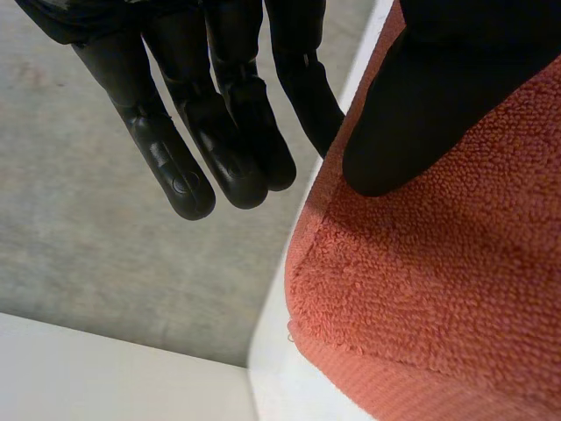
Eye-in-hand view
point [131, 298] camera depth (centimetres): 51.6
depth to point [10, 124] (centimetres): 44.9
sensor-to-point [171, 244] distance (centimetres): 51.8
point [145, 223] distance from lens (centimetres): 50.6
